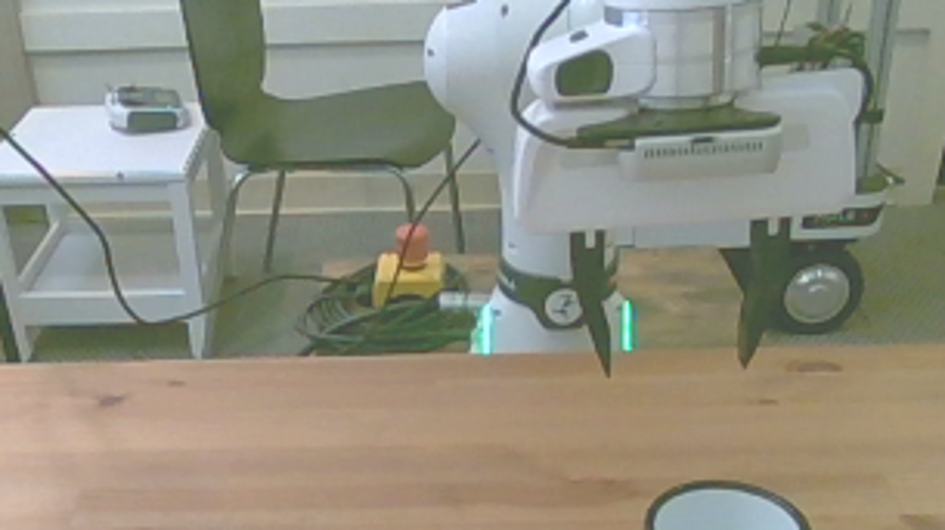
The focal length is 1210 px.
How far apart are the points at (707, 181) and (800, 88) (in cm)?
7.0
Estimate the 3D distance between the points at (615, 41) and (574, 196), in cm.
9.1
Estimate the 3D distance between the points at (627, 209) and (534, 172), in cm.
6.0
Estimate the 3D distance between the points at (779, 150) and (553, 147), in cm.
12.9
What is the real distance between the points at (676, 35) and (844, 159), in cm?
13.1
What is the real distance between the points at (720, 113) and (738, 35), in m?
0.045
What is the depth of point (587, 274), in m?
0.739
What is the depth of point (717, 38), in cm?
64.3
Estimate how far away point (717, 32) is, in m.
0.642
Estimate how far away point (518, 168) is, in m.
0.701
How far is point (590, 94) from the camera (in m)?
0.669
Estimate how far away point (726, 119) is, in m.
0.681
